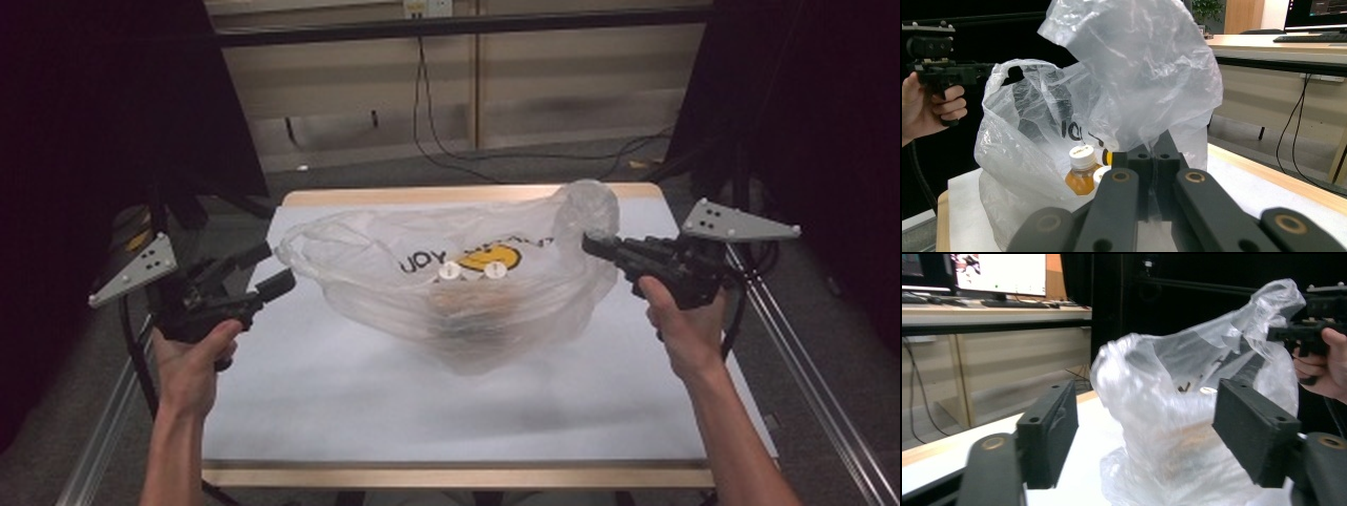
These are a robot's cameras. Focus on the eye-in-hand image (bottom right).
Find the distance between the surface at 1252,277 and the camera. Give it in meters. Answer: ~1.276 m
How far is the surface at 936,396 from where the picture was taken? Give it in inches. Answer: ~50.3 in
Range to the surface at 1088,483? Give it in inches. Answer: ~14.2 in
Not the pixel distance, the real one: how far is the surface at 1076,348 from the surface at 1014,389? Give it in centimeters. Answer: ~65.6 cm
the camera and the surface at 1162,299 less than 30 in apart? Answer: no
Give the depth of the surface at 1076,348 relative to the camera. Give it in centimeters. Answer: ~203.1 cm
